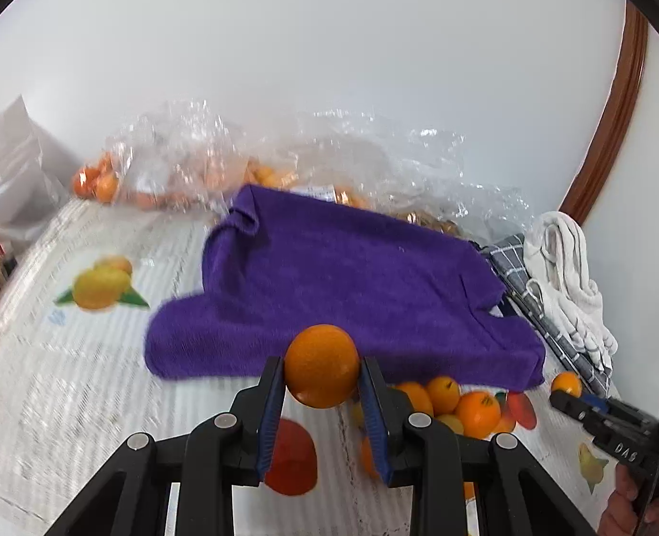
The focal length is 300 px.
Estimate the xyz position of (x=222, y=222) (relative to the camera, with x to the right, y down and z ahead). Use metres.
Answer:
(-0.090, -0.039, 0.235)

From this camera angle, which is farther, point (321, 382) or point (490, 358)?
point (490, 358)

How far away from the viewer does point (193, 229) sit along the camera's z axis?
0.283m

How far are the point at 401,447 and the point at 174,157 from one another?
328 millimetres

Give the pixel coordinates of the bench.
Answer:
(63, 413)

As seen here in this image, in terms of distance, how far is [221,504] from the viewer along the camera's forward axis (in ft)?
0.140

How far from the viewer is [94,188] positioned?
0.256m

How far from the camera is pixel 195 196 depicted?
0.279 meters

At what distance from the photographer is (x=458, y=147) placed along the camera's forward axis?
0.376 meters

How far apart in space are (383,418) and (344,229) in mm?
295

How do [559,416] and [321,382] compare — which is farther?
[559,416]

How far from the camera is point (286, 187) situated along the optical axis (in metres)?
0.340

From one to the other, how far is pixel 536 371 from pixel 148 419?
1.194 ft

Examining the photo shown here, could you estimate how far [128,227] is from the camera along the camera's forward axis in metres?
0.251

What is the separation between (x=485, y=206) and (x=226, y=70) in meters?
0.421

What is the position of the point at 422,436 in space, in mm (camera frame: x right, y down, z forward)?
(25, 44, 66)

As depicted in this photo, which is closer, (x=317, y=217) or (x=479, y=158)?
(x=317, y=217)

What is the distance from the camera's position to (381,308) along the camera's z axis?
0.905ft
